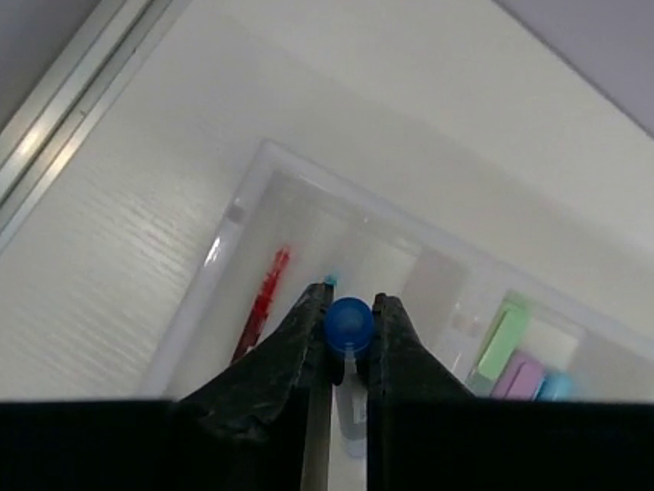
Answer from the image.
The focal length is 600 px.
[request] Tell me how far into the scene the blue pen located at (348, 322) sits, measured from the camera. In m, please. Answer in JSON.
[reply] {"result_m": 0.116}
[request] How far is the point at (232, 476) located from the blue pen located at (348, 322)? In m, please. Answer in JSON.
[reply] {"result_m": 0.065}
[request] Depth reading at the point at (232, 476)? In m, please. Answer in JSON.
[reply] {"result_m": 0.052}
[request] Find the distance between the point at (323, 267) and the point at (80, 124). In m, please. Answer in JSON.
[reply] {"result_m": 0.149}
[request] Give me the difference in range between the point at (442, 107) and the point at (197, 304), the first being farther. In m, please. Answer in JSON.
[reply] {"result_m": 0.092}
